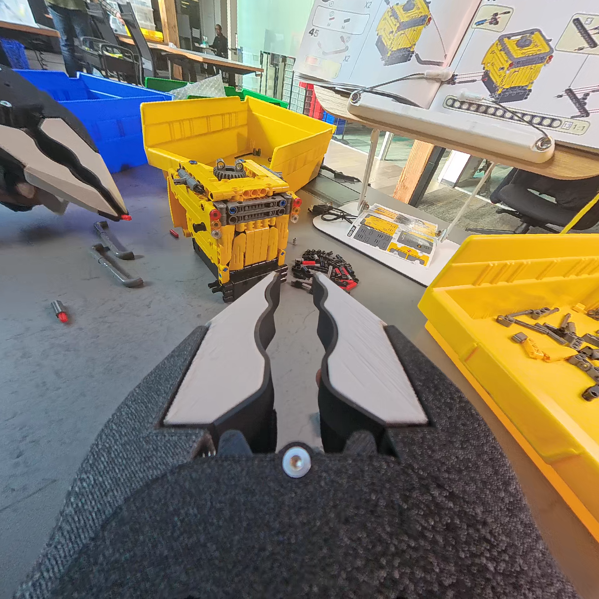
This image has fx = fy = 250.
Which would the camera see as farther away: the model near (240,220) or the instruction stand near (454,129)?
The instruction stand.

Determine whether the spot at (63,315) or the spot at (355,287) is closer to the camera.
The spot at (63,315).

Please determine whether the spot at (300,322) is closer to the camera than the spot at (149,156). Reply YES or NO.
YES.

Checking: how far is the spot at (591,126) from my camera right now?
22.1cm.

